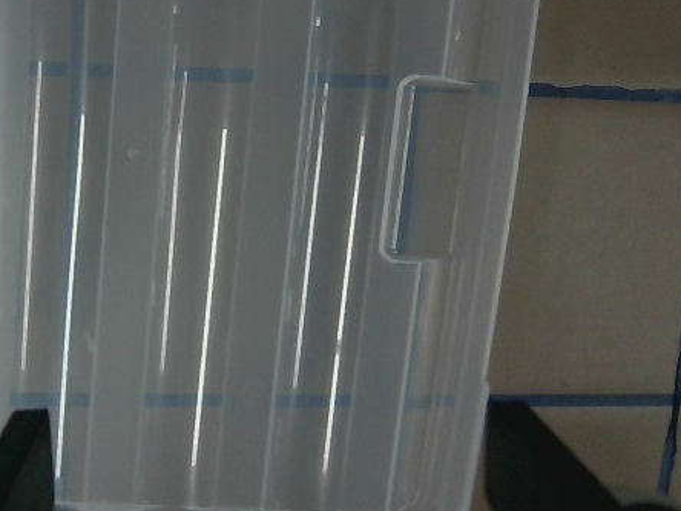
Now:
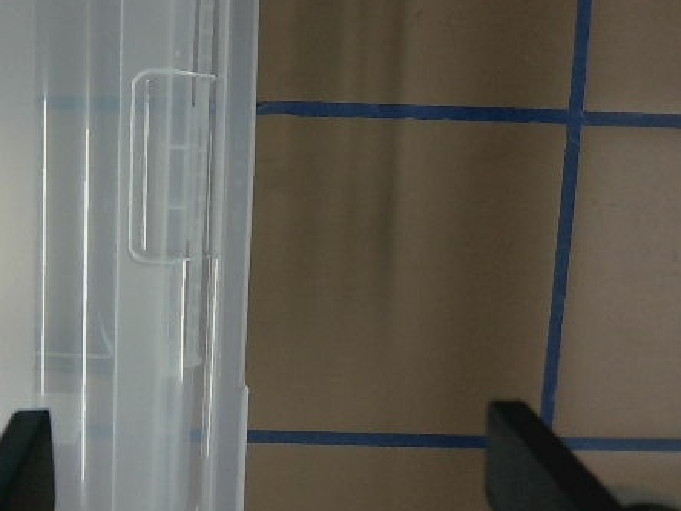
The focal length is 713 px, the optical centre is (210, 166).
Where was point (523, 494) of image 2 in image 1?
on the gripper
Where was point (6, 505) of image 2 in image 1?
on the gripper
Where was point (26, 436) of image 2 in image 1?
on the gripper
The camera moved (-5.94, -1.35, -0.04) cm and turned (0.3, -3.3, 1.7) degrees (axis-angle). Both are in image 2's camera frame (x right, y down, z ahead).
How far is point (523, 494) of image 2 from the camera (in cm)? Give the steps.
Same point in image 1: it moves with the camera, so can't triangulate
Depth ≈ 12.8 cm
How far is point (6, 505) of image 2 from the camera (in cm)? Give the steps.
Same point in image 1: it moves with the camera, so can't triangulate
Depth ≈ 11.5 cm
